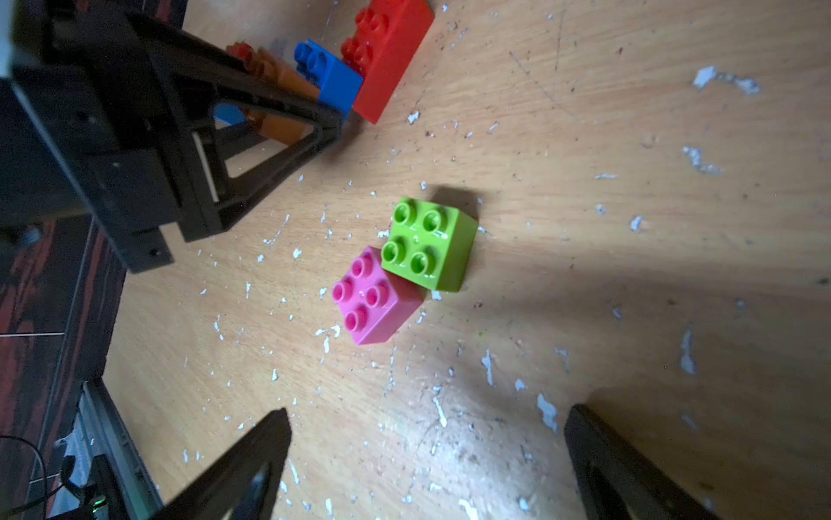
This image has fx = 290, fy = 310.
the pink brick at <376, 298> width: 3.5 centimetres
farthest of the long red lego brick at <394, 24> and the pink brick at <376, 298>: The long red lego brick
